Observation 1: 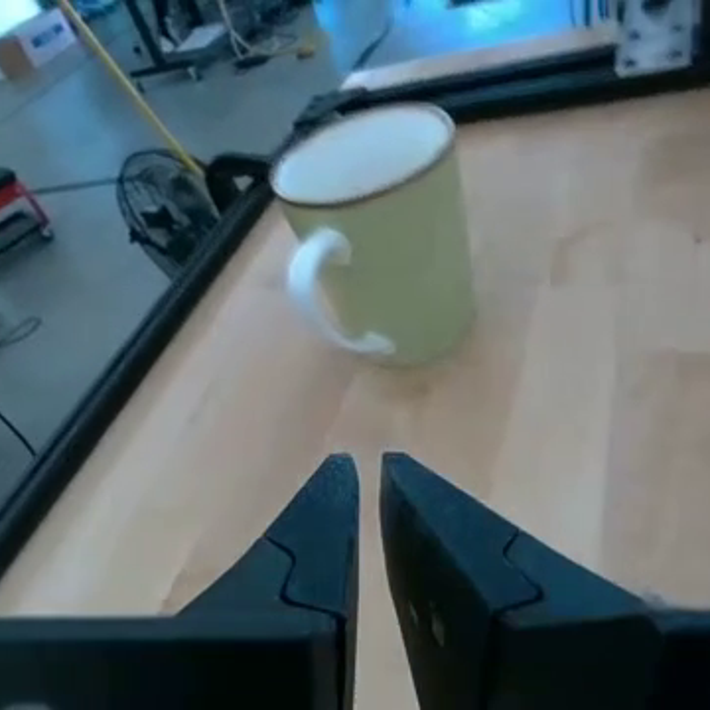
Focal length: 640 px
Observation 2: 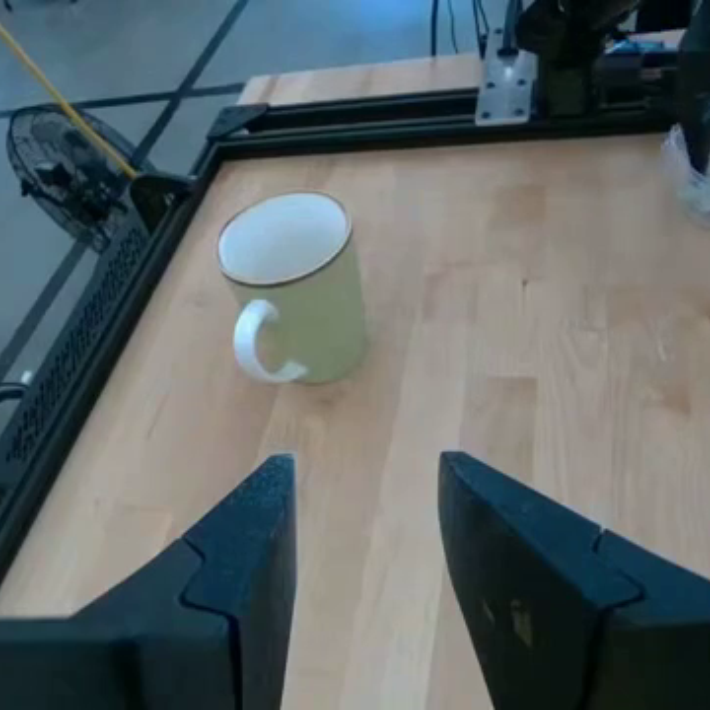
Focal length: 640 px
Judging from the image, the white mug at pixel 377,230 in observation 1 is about 13.9 centimeters long.
